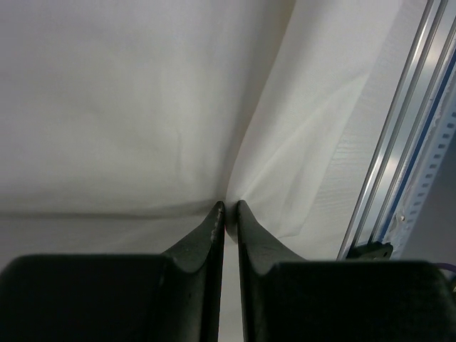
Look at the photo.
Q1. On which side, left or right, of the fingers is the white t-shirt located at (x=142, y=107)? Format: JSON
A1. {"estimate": "left"}

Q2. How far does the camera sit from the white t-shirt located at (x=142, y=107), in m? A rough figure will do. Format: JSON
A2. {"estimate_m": 0.12}

